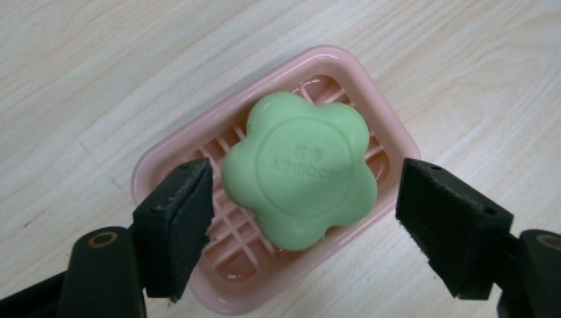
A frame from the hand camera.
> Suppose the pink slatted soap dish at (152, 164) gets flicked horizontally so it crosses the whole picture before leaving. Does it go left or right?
right
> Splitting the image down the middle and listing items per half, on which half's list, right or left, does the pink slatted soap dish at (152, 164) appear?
left
